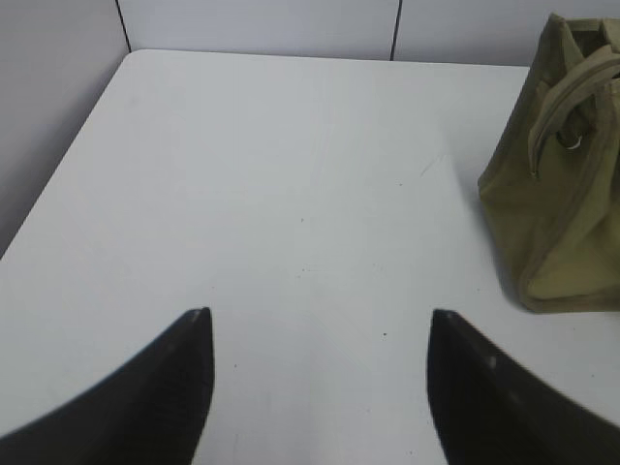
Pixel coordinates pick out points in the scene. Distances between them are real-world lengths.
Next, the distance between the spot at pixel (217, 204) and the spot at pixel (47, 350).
roughly 205 mm
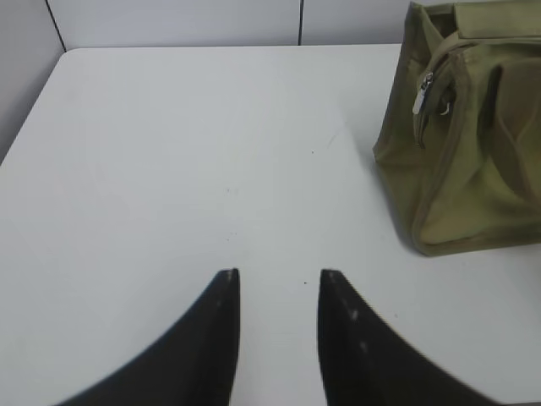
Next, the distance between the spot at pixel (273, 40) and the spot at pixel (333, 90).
roughly 155 mm
